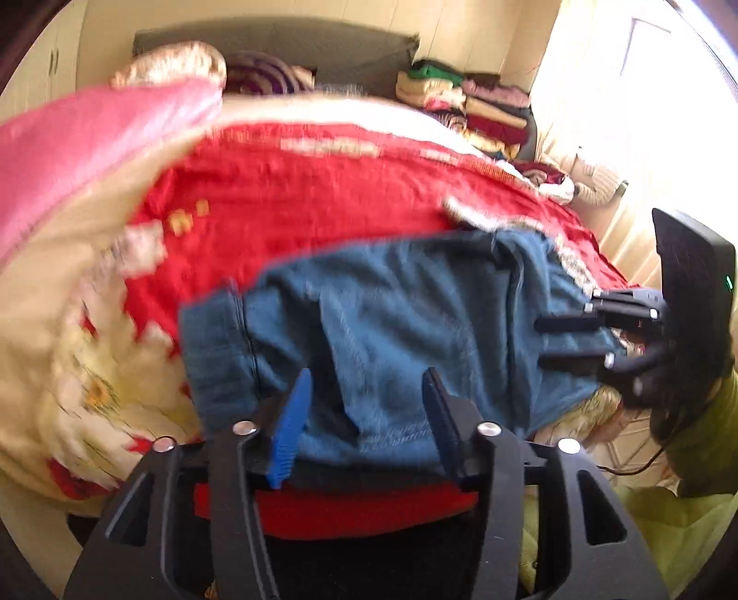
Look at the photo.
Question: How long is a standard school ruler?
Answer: A standard school ruler is about 30 centimetres, or 12 inches, long.

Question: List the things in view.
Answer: In view are a blue denim garment, a red and cream floral bedspread, a pink item, a grey headboard, piles of folded fabric, pale curtains, black gripper fingers and another black device.

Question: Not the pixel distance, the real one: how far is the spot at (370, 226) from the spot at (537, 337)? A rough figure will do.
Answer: around 20 cm

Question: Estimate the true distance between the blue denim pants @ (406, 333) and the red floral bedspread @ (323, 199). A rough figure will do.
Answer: around 20 cm

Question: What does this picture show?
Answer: Black gripper fingers are in front of a blue denim garment lying on a bed with a red and cream floral cover, with another black device at the right and stacks of folded fabric behind.

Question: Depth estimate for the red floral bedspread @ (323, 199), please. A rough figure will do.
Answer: around 31 cm

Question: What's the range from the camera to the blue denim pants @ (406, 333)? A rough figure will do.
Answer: around 19 cm

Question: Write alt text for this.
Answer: A gripper's view of blue denim laid on a bed with a red floral cover in a bright room.

